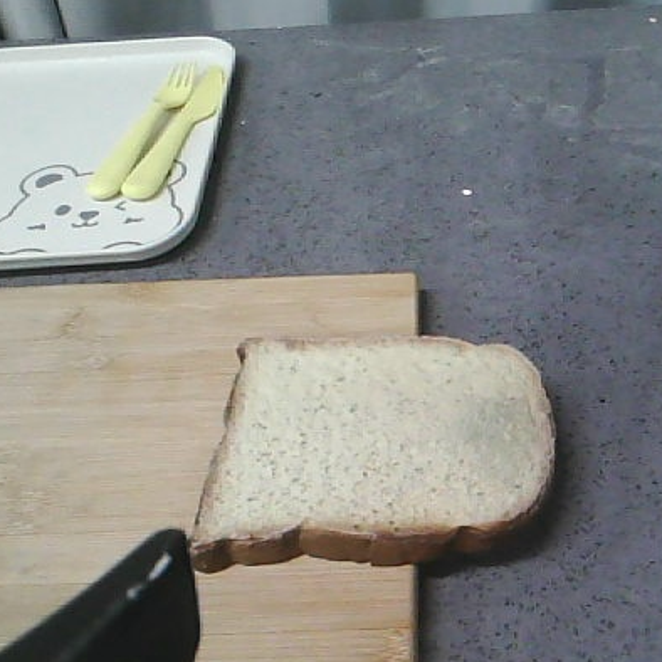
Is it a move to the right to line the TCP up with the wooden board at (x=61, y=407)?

no

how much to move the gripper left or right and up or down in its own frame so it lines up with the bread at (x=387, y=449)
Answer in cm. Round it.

left by 2, then down by 8

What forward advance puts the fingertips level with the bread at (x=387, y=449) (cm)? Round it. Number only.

20

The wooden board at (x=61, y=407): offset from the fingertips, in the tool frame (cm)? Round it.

left by 17, then down by 8, then forward by 24

